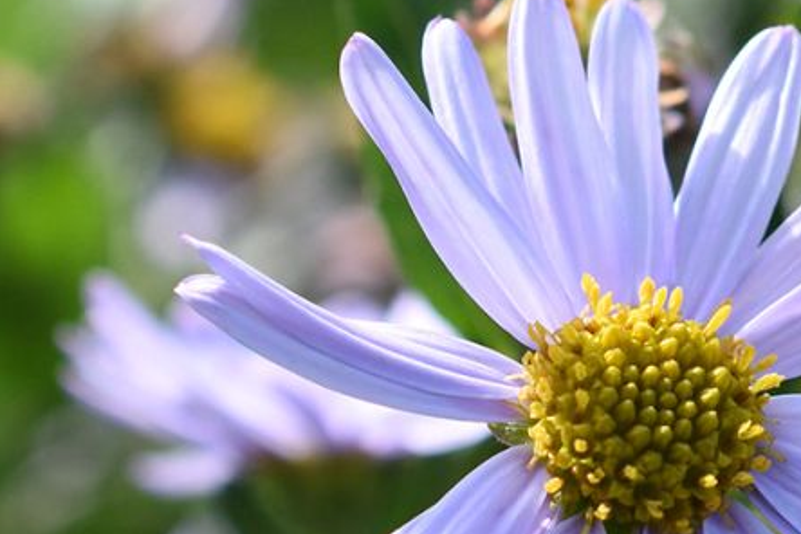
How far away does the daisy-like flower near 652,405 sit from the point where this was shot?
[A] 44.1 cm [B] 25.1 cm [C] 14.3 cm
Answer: [C] 14.3 cm
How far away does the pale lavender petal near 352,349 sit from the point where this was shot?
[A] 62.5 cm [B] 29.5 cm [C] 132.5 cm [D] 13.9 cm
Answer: [D] 13.9 cm
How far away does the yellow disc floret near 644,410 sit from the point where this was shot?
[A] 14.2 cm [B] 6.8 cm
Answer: [A] 14.2 cm
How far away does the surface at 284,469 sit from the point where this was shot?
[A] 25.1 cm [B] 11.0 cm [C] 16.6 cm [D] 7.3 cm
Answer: [C] 16.6 cm
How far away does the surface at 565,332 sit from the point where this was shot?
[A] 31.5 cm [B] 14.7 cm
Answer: [B] 14.7 cm
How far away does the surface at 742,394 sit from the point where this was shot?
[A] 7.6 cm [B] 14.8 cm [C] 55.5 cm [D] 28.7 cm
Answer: [B] 14.8 cm
